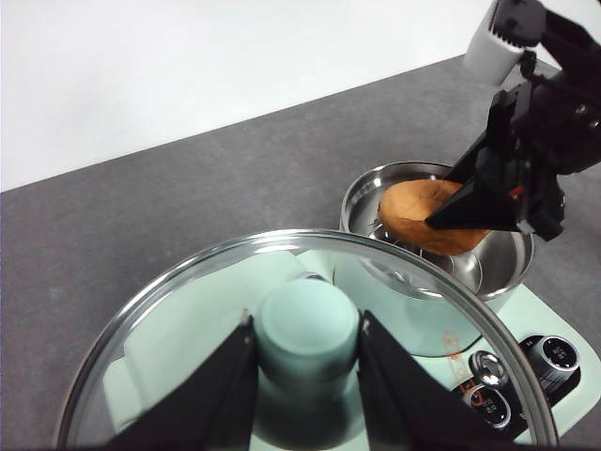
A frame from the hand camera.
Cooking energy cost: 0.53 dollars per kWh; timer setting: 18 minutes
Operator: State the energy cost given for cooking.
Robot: The energy cost is 0.53 dollars per kWh.
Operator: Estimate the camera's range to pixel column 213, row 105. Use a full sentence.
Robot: In this image, the depth of pixel column 213, row 105 is roughly 26 in.
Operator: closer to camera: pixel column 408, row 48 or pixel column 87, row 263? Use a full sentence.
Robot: In the comparison between pixel column 408, row 48 and pixel column 87, row 263, the closer to the camera is pixel column 87, row 263.
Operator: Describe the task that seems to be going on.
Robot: One gripper holds a lid while another handles a piece of food at a metal pot.
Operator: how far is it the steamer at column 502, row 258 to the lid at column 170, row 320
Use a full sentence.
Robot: The direct distance between the steamer at column 502, row 258 and the lid at column 170, row 320 works out to 11 in.
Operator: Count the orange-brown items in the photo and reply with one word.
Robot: One
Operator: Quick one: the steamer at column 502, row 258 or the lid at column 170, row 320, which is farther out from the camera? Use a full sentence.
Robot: Between the lid at column 170, row 320 and the steamer at column 502, row 258, the more distant from the lens is the steamer.
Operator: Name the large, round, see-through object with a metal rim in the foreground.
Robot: A glass lid
